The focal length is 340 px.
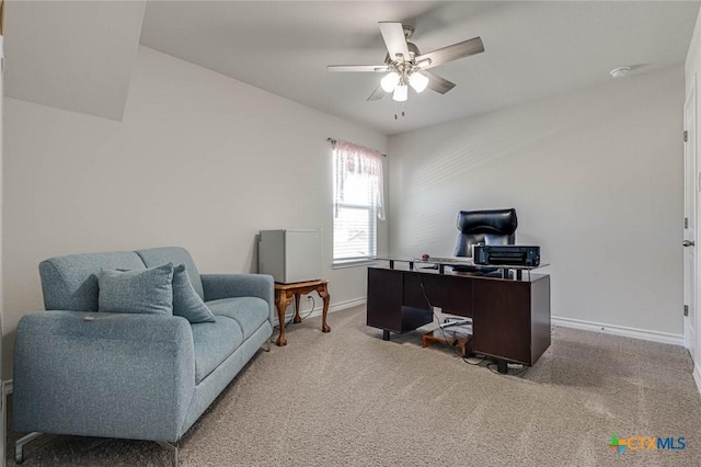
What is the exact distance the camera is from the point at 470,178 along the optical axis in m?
4.27

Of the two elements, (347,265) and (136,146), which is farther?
(347,265)

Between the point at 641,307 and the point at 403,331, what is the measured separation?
223cm

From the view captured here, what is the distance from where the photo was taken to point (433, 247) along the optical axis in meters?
4.61

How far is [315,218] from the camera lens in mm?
4039

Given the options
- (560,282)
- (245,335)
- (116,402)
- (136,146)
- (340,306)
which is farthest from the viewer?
(340,306)

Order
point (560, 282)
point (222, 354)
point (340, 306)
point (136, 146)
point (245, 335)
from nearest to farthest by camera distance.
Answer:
1. point (222, 354)
2. point (245, 335)
3. point (136, 146)
4. point (560, 282)
5. point (340, 306)

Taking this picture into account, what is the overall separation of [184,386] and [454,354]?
2.06 m

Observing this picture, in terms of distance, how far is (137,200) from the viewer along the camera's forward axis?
104 inches

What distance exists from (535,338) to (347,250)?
255 cm

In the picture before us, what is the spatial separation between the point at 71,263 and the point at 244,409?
118 cm

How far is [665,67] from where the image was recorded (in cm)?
298

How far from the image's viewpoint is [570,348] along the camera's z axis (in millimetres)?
2893

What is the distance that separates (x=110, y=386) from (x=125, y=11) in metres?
2.03

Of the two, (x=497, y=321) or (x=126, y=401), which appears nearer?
(x=126, y=401)

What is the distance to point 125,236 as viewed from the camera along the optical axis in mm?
2562

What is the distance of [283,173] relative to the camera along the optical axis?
3693 millimetres

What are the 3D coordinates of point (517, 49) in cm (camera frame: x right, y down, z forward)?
(133, -146, 270)

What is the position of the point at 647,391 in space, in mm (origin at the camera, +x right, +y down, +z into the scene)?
(1835, 977, 2090)

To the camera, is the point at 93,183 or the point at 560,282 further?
the point at 560,282

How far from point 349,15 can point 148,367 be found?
235 cm

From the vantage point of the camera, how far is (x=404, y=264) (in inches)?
136

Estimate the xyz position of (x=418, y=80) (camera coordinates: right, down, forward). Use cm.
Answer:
(48, -107, 236)
